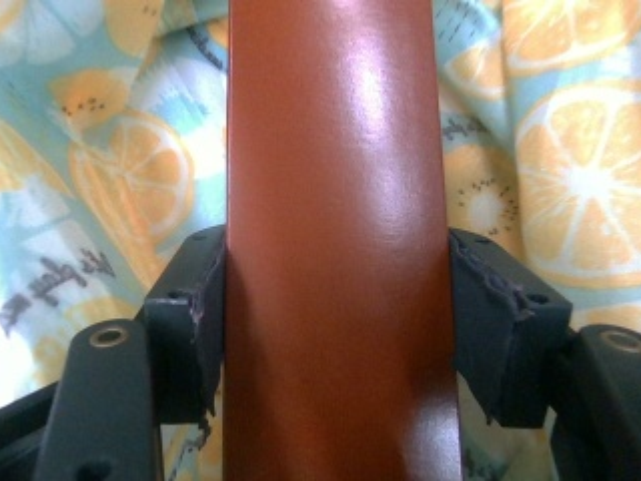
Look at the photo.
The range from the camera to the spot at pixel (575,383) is 3in.
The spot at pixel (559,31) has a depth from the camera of 5in.
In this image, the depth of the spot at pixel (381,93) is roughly 4in.
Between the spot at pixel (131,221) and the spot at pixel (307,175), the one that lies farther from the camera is the spot at pixel (131,221).
